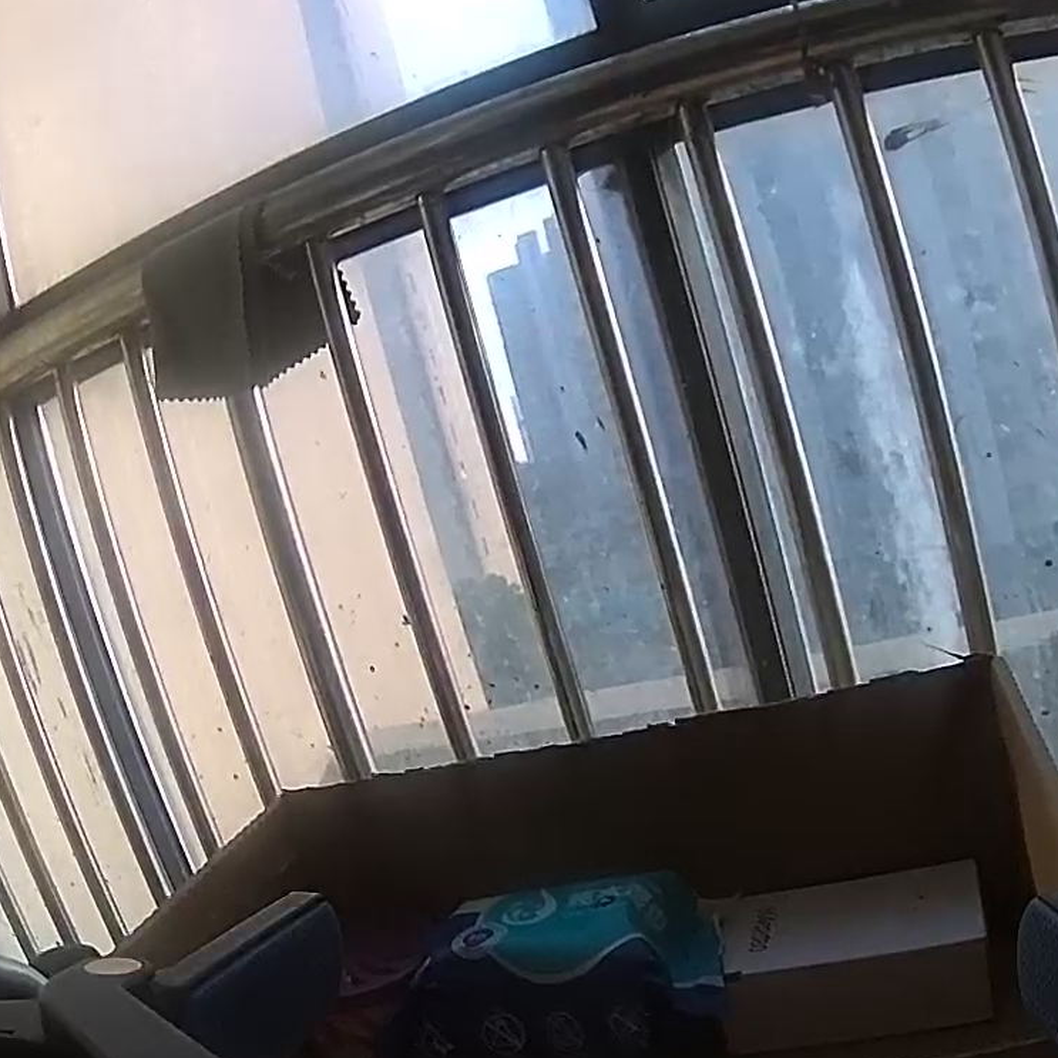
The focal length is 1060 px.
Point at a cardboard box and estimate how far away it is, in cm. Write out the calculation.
Position in the image: (860, 959)
Endpoints: (726, 980), (985, 939)
Size in pixels = sqrt((985 - 726)^2 + (980 - 939)^2) = 262 px
Actual size: about 8.4 cm
Depth = focal length * actual size / size in pixels = 1060 * 8.4 / 262 = 34.0 cm
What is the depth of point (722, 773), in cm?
37.1
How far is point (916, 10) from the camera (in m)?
0.653
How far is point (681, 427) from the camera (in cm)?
85.8
